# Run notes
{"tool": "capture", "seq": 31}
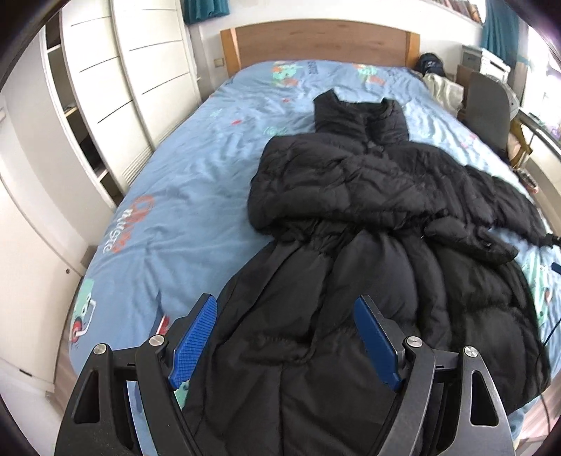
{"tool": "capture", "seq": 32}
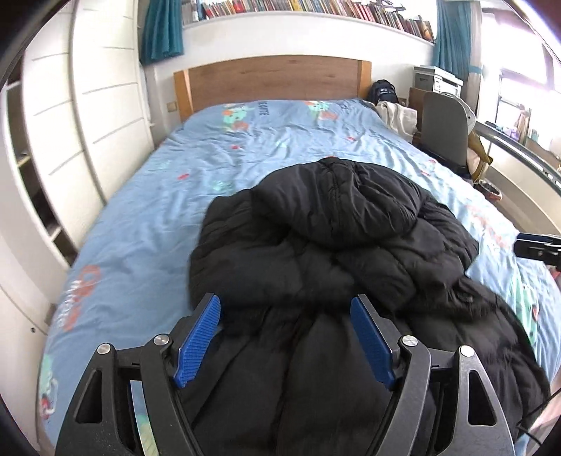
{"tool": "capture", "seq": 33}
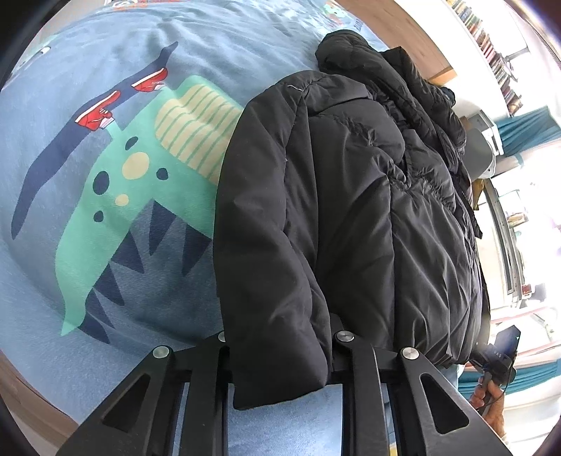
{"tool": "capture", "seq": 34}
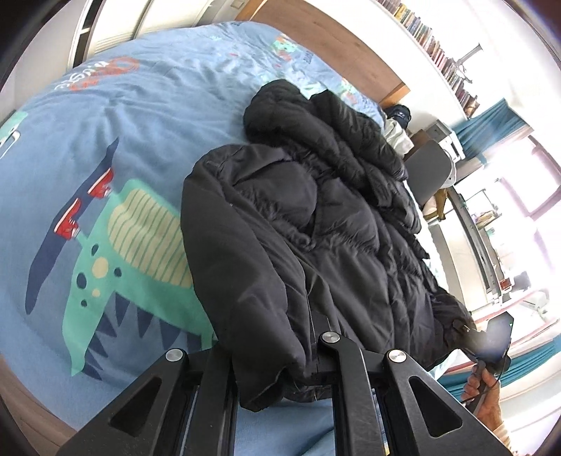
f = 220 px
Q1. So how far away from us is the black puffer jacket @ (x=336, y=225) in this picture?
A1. approximately 25.8 cm

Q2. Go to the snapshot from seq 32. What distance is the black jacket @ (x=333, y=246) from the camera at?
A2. approximately 28.3 cm

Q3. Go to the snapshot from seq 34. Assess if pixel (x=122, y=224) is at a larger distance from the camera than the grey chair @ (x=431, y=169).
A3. no

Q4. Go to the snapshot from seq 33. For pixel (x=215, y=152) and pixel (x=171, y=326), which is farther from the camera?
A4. pixel (x=215, y=152)

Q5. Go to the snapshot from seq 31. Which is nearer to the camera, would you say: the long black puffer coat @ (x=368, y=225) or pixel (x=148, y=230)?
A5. the long black puffer coat @ (x=368, y=225)

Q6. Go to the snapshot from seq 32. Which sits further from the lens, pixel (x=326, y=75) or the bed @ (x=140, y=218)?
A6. pixel (x=326, y=75)

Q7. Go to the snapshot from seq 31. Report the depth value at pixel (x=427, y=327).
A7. approximately 19.2 cm

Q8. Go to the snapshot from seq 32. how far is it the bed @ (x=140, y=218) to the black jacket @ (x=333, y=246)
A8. approximately 52.8 cm

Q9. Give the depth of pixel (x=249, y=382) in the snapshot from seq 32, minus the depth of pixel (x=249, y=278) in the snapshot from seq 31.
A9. -9.0 cm

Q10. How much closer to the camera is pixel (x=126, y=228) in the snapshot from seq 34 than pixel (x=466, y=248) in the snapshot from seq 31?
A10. 6.6 cm

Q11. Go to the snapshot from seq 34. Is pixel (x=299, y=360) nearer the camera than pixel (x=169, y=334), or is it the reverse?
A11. pixel (x=299, y=360)

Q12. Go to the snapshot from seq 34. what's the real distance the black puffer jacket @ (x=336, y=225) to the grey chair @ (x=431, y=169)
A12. approximately 158.3 cm

